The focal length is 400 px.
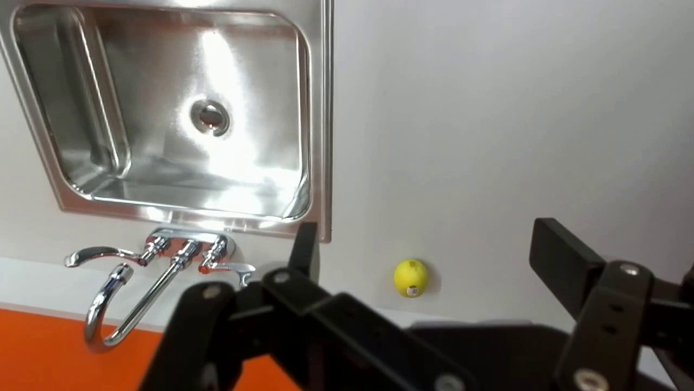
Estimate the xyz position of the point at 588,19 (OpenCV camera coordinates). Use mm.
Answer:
(264, -190, 440)

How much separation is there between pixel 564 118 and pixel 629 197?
0.148m

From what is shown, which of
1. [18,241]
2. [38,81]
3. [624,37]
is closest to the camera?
[624,37]

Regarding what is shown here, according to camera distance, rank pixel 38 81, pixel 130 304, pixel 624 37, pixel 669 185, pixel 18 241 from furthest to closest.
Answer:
pixel 18 241 → pixel 130 304 → pixel 38 81 → pixel 669 185 → pixel 624 37

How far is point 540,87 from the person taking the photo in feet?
1.575

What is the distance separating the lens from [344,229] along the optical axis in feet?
2.060

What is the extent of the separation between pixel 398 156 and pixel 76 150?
553 millimetres

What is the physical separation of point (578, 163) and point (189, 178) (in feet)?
2.050

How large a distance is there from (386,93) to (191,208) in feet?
1.260

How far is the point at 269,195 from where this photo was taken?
691mm

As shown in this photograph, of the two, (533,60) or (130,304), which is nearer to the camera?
(533,60)

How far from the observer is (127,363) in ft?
1.967

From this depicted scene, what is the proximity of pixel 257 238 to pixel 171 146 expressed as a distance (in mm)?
233

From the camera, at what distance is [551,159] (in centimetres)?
51.9

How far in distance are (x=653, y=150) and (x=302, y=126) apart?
477 mm

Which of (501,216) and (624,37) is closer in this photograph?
(624,37)

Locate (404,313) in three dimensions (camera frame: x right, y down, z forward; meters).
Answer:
(0.093, 0.211, 0.684)

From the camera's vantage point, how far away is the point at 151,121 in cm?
69.2

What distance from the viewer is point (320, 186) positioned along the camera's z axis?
59.1 cm

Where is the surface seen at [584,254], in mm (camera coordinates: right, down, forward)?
(75, 20, 126)

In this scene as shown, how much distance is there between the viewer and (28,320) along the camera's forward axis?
2.164ft

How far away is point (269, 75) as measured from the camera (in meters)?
0.609

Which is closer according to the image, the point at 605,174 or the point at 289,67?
the point at 605,174
